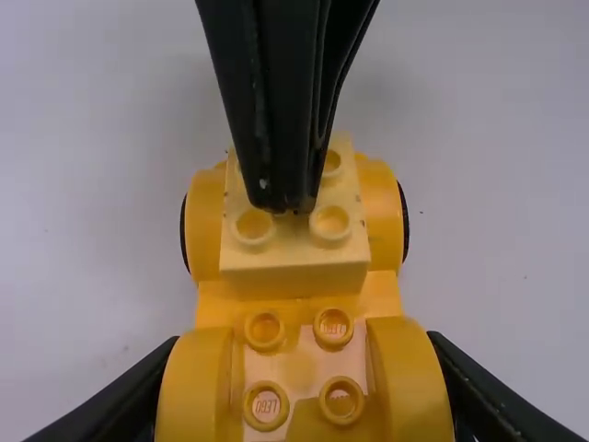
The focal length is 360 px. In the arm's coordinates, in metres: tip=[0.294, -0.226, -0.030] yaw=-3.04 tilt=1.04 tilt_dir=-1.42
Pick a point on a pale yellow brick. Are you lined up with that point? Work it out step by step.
Pale yellow brick: pixel (294, 259)
Where the gripper would land if lowered vertically: (304, 354)
Error right in the picture ≈ 0.000 m
Error up in the picture ≈ 0.012 m
Picture right, in the arm's axes = (cos(yaw), sin(yaw)) = (cos(-3.04), sin(-3.04)) = (-0.995, -0.101)
Picture up, in the arm's axes = (-sin(yaw), cos(yaw)) = (0.101, -0.995)
Move = error right × picture right + error up × picture up = 0.000 × (-0.995, -0.101) + 0.012 × (0.101, -0.995) = (0.001, -0.012) m
Goal = tip + move = (0.294, -0.226) + (0.001, -0.012) = (0.295, -0.238) m
Length of the move = √(0.001² + (-0.012)²) = 0.012 m
Lined up (within 0.02 m)? 0.012 < 0.02, so yes
